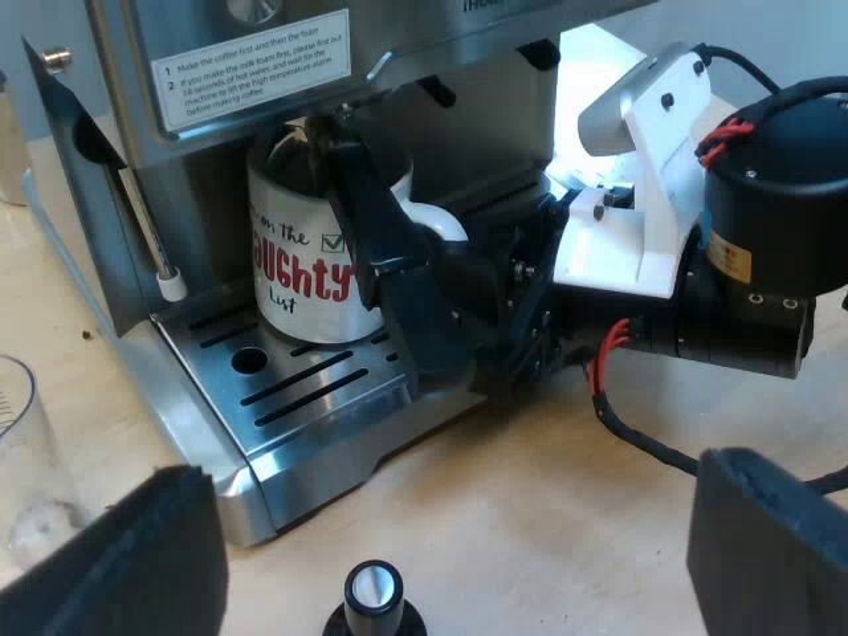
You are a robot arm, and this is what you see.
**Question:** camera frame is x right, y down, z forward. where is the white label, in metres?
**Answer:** (-0.068, -0.080, 0.252)

